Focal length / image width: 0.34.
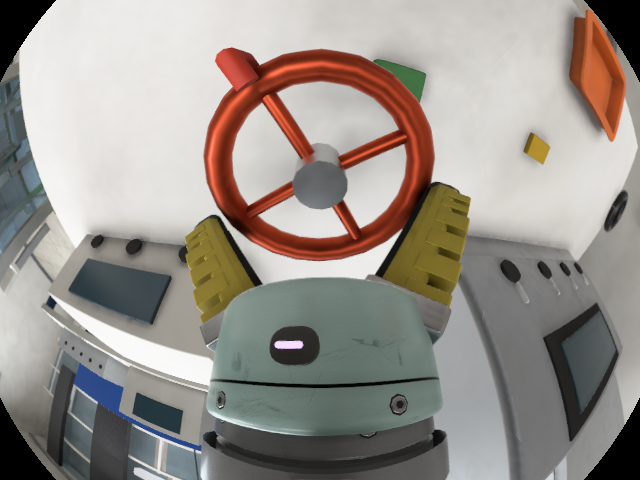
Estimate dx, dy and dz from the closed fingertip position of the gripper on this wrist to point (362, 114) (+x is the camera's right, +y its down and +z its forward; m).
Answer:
(0.036, -0.099, 0.049)

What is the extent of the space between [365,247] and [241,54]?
121 millimetres

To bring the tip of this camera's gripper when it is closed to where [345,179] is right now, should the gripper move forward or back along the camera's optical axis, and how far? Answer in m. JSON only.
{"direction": "back", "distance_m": 0.023}

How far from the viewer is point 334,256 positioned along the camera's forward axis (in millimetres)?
138

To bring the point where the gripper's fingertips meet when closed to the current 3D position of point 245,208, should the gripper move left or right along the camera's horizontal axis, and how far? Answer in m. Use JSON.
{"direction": "left", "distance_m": 0.045}

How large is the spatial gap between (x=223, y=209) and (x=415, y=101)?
11.2 centimetres

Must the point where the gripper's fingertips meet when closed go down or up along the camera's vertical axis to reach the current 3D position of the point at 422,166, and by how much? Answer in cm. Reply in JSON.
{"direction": "up", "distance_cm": 2.5}

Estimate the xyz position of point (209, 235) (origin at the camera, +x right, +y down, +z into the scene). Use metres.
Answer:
(-0.055, -0.002, 0.097)

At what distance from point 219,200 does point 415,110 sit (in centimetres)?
10.8

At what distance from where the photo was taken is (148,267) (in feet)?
0.751

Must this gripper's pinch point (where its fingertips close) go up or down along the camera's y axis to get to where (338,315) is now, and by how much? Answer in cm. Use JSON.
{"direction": "down", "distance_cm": 2.7}

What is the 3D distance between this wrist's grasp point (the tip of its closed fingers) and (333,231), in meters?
0.141

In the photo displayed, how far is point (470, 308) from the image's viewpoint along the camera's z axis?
170 millimetres

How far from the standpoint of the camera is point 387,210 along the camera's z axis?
0.125 m

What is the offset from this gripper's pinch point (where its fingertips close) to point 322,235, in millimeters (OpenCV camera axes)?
(1, 7, 144)

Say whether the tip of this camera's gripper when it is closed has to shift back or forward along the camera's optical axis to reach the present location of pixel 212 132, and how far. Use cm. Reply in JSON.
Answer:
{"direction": "back", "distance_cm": 3.5}

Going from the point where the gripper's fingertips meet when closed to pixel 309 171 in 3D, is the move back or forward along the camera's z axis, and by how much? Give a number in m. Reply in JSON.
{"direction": "back", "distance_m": 0.026}

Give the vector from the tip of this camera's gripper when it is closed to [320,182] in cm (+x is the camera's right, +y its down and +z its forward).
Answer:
(-0.1, -1.4, -2.2)

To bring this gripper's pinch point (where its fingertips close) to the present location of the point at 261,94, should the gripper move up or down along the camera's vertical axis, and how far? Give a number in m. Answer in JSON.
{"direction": "up", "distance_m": 0.049}

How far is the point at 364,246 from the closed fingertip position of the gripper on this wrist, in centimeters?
3.4
